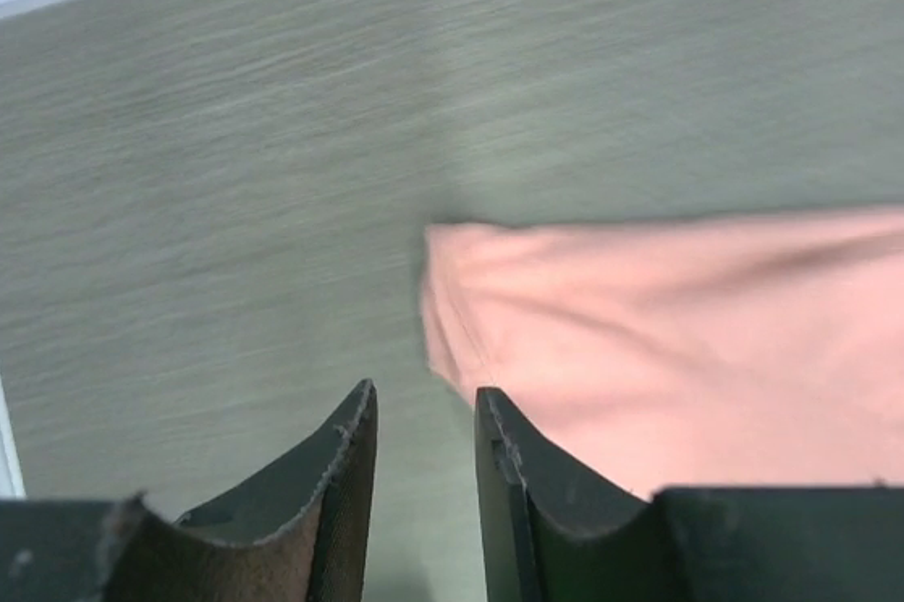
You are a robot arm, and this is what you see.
What advance is still needed to bring the fingertips level with the pink cloth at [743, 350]? Use a full sentence. Answer: The gripper's remaining advance to be level with the pink cloth is 10.0 centimetres.
Tell me which way, left or right, the TCP should go for the pink cloth. Use a full sentence. Answer: Horizontally, the pink cloth is offset from the gripper to the right.
